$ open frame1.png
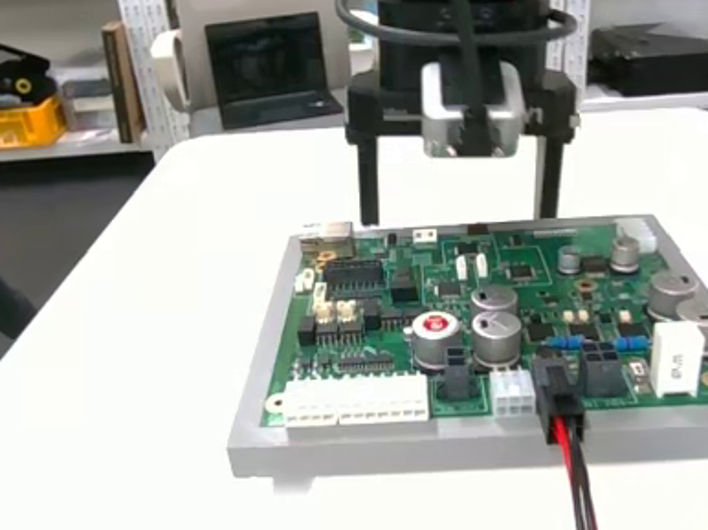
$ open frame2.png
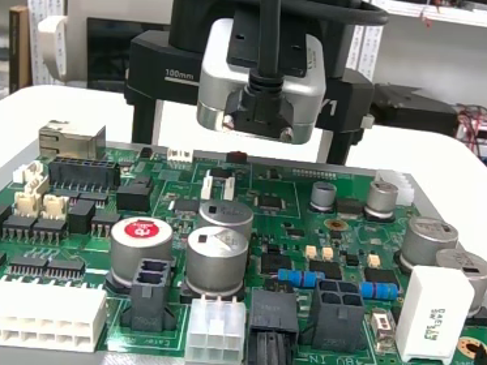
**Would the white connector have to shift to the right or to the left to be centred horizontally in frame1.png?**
Left.

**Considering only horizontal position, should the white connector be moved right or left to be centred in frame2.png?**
Right.

